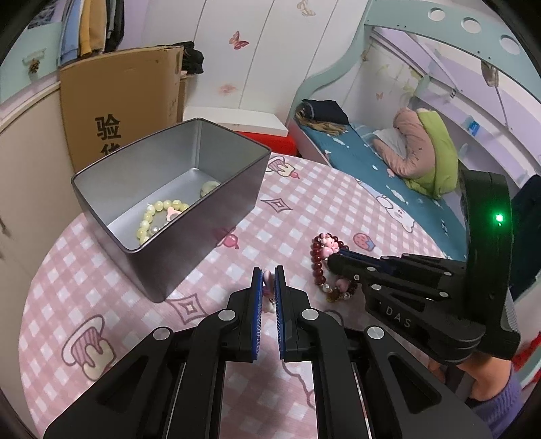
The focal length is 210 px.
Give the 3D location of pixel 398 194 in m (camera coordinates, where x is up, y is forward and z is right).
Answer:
(0.183, 1.041, 0.767)

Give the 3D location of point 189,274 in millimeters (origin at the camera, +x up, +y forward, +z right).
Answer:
(-39, 154, -61)

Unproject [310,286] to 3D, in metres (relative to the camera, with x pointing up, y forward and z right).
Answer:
(-0.054, 0.176, 0.038)

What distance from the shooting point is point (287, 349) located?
0.214 ft

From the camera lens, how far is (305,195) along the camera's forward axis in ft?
0.850

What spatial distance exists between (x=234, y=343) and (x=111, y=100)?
79.1 cm

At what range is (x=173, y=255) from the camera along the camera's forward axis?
11.6cm

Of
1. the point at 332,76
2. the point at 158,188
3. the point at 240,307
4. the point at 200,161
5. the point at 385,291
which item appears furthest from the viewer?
the point at 332,76

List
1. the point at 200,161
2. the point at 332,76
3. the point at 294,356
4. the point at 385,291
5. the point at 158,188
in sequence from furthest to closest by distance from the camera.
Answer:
the point at 332,76 → the point at 200,161 → the point at 158,188 → the point at 385,291 → the point at 294,356

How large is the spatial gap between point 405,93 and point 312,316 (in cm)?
222.4

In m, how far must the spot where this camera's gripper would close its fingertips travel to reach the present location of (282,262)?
0.057

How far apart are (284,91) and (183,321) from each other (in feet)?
5.066

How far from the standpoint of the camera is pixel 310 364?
0.423ft

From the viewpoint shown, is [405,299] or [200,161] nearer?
[405,299]

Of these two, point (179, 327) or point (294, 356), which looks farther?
point (179, 327)

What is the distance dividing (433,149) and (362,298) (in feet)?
4.717

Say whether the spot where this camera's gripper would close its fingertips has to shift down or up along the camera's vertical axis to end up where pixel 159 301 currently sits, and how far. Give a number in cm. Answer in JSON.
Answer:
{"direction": "down", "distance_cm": 2.0}

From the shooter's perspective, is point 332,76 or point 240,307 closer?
point 240,307

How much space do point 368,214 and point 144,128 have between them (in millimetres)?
742

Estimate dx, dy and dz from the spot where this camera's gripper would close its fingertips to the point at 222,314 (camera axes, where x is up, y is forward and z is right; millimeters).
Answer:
(-2, -52, -18)

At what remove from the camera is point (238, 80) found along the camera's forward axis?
1.137 m

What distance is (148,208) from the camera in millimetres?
171

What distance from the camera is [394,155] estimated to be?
4.005ft

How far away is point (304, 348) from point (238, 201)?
0.126 metres

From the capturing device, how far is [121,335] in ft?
0.346

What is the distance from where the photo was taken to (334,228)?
0.234 m

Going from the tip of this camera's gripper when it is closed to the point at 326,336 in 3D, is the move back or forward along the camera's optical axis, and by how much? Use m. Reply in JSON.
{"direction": "back", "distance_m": 0.065}
